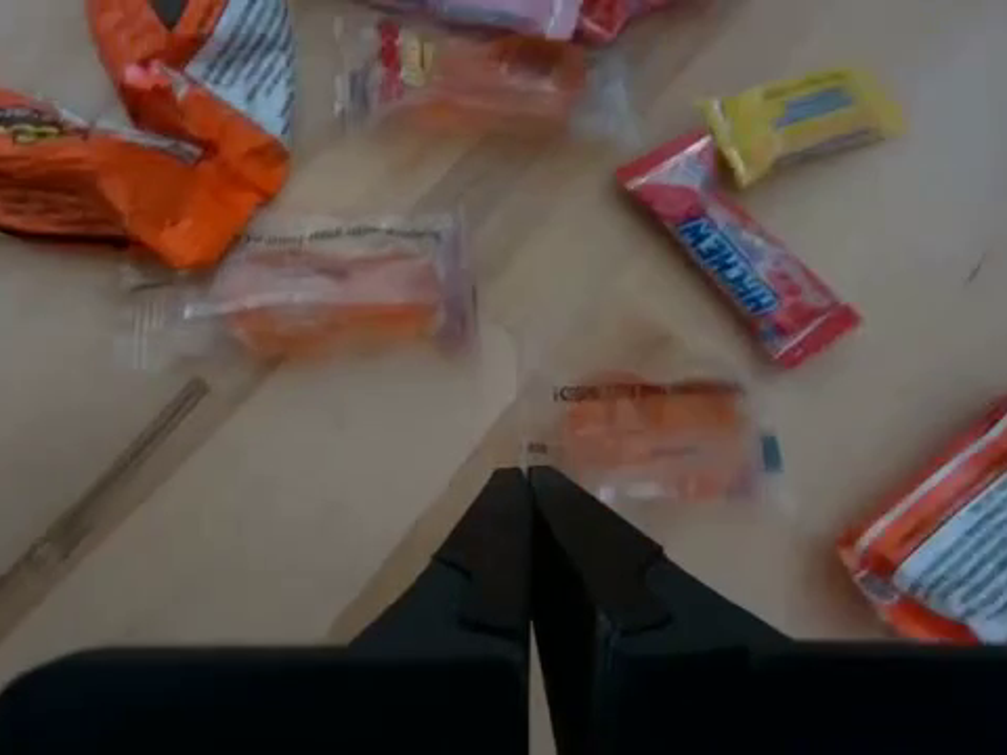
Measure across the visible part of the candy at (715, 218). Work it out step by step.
True size ~ 6.1 cm
Edges: (657, 148), (823, 348)
Apparent size = sqrt((823 - 657)**2 + (348 - 148)**2) = 260 px
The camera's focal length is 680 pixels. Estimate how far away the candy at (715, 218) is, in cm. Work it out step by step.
Depth = focal length * true size / apparent size = 680 * 6.1 / 260 = 16.0 cm
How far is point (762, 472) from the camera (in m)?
0.150
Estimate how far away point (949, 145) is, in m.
0.186
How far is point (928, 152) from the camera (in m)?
0.184
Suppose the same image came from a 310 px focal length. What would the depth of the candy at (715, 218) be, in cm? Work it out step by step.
Depth = focal length * true size / apparent size = 310 * 6.1 / 260 = 7.3 cm
